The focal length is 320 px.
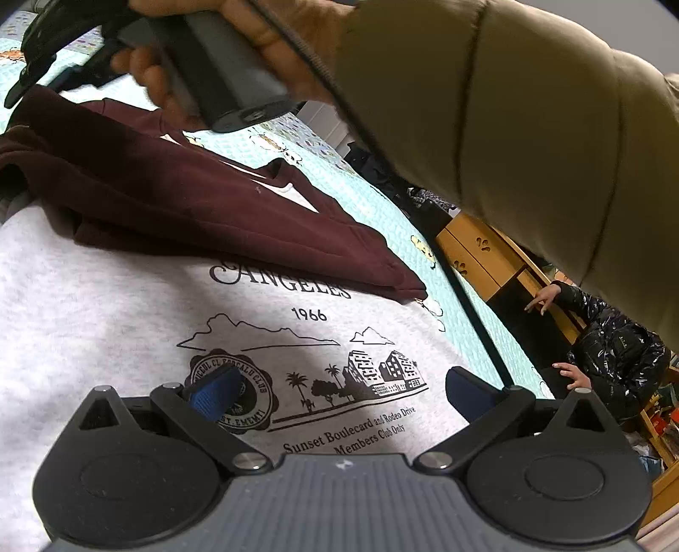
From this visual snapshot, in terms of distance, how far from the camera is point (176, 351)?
0.403ft

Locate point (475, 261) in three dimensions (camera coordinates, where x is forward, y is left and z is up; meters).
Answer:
(1.375, -0.611, 0.142)

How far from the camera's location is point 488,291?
132.5 centimetres

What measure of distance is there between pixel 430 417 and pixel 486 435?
168 millimetres

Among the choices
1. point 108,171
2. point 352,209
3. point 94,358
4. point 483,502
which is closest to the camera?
point 483,502

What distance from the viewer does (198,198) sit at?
0.624 ft

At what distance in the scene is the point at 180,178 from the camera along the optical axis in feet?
0.620

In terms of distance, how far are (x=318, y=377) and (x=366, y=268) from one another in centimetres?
16.2

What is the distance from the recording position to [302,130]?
3.716 ft

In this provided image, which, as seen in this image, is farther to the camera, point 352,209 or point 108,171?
point 352,209

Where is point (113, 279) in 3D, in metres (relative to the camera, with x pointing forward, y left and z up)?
(0.121, 0.109, 0.006)

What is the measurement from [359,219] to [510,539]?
0.545 m

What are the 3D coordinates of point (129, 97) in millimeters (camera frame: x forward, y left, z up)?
(305, 303, 276)

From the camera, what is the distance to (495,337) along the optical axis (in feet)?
1.922

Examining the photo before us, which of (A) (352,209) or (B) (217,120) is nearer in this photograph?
(B) (217,120)

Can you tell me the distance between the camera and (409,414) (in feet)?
0.679

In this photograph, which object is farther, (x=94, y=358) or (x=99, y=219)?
(x=99, y=219)

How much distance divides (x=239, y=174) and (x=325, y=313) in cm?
15.0

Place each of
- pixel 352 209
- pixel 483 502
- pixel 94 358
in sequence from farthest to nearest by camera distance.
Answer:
pixel 352 209
pixel 94 358
pixel 483 502

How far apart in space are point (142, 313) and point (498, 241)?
144.6cm

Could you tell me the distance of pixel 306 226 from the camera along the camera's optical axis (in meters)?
0.281

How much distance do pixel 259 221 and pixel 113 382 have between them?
160mm

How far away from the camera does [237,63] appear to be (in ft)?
0.367
